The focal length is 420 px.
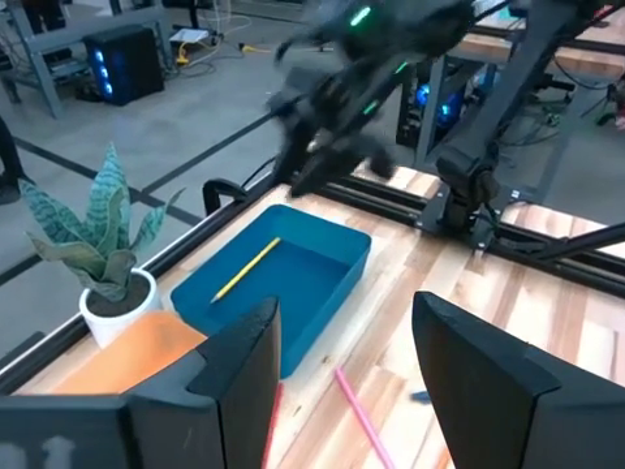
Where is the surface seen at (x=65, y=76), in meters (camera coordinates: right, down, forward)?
(-1.931, -1.238, 3.254)

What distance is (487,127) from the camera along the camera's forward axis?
0.612 meters

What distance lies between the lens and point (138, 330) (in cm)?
50.6

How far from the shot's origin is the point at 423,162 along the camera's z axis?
222.6 cm

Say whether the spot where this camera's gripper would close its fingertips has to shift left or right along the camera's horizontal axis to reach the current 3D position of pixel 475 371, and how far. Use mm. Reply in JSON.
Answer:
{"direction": "right", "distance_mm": 20}

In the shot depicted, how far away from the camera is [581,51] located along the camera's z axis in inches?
62.84

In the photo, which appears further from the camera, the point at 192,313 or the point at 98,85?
the point at 98,85

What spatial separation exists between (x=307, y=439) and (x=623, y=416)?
1.558 feet

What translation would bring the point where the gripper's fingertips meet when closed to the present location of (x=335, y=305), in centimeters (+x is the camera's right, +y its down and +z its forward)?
(2.3, 7.9, 48.1)

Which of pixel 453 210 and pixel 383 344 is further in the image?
pixel 453 210

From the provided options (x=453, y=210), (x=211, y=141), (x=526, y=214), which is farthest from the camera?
(x=211, y=141)

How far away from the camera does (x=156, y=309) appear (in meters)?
0.542

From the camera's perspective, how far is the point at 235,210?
790 millimetres

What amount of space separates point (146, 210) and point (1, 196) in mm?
832

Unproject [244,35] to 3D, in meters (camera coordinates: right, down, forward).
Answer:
(-0.755, -2.189, 4.641)

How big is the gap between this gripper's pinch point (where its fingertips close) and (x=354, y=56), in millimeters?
393

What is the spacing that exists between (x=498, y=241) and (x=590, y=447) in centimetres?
72.5

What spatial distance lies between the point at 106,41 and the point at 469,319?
3.523 m

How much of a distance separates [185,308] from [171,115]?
2.826 m

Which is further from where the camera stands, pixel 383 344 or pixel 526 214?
pixel 526 214

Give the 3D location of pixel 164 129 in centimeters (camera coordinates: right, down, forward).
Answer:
(-102.4, -72.6, 290.6)

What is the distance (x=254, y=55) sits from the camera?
4.199 m

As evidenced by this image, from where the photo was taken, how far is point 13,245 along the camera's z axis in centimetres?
196.1

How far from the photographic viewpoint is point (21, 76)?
313.5 cm

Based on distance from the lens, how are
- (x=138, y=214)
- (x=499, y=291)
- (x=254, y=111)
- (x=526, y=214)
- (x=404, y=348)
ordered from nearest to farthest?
(x=404, y=348), (x=499, y=291), (x=526, y=214), (x=138, y=214), (x=254, y=111)

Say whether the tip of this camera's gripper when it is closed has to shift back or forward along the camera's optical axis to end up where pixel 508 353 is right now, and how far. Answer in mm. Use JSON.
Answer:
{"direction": "back", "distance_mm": 39}

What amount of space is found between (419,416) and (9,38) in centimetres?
399.1
